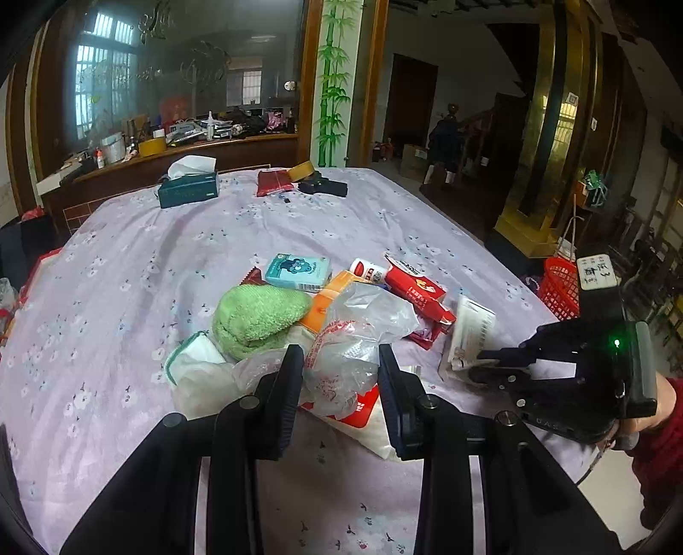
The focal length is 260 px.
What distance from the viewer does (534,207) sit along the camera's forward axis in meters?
1.541

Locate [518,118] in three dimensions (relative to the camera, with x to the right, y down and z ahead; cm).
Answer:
(241.2, -223.1, 239.9)

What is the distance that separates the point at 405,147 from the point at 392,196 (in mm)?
3272

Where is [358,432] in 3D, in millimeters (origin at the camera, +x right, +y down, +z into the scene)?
(14, 106, 166)

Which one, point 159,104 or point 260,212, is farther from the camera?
point 159,104

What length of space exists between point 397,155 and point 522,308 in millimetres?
4575

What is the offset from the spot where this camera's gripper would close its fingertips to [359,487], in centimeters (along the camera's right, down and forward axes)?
(1.5, 11.5, 2.0)

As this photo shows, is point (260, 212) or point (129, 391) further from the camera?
point (260, 212)

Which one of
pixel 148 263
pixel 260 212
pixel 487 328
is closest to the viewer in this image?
pixel 487 328

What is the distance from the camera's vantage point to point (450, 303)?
319mm

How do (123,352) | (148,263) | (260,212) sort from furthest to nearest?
(260,212), (148,263), (123,352)

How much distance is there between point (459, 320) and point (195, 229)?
43.8cm

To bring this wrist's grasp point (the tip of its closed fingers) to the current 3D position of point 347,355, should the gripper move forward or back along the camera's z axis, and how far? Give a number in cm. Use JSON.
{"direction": "back", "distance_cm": 2.6}

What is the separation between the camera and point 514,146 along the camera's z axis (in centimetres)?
241.0

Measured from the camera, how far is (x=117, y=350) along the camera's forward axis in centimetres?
20.7

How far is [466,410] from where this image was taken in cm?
20.2

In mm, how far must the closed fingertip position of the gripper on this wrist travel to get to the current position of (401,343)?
152

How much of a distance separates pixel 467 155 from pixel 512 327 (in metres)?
3.272

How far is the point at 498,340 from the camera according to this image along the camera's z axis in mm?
270

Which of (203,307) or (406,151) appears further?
(406,151)

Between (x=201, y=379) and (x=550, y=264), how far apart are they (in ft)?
1.911

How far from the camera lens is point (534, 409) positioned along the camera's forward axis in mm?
134

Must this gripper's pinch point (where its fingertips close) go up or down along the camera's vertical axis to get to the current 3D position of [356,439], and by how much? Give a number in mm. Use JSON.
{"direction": "down", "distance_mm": 79}

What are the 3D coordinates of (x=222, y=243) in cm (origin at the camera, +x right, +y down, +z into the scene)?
(-18.5, -6.3, 38.4)

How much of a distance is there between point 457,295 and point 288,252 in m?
0.250

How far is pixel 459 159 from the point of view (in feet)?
8.979

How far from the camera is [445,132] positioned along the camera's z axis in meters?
2.429
